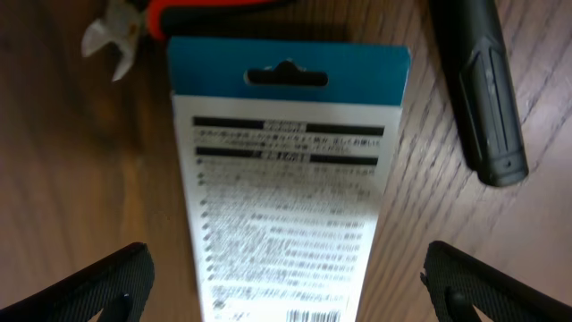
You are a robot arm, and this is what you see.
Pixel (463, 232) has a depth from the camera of 0.136 m.
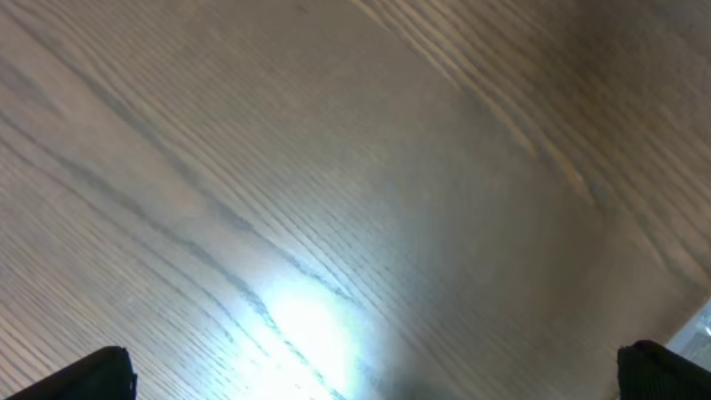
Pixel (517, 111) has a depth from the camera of 0.366 m.
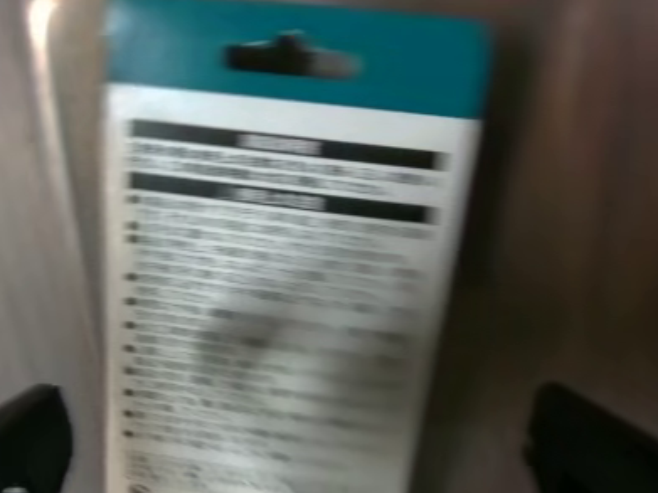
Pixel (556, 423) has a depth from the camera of 0.090 m.
